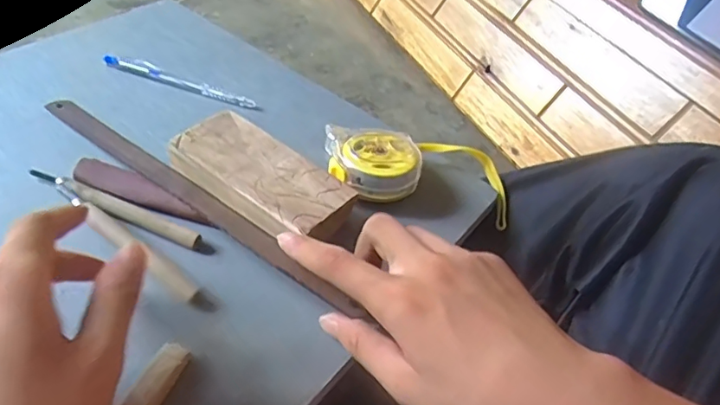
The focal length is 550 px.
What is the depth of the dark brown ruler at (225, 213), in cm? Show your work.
Opposite edges: (52, 101), (368, 316)
True size ≈ 26.6 cm
Size in pixels = √((368 - 52)² + (316 - 101)²) = 382 px
Distance from the camera = focal length · true size / size in pixels = 550 · 26.6 / 382 = 38.3 cm
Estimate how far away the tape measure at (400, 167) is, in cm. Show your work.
Opposite edges: (325, 149), (505, 191)
True size ≈ 14.5 cm
Size in pixels = √((505 - 325)² + (191 - 149)²) = 185 px
Distance from the camera = focal length · true size / size in pixels = 550 · 14.5 / 185 = 43.1 cm
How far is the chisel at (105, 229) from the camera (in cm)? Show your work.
Opposite edges: (37, 169), (192, 300)
True size ≈ 13.2 cm
Size in pixels = √((192 - 37)² + (300 - 169)²) = 203 px
Distance from the camera = focal length · true size / size in pixels = 550 · 13.2 / 203 = 35.8 cm
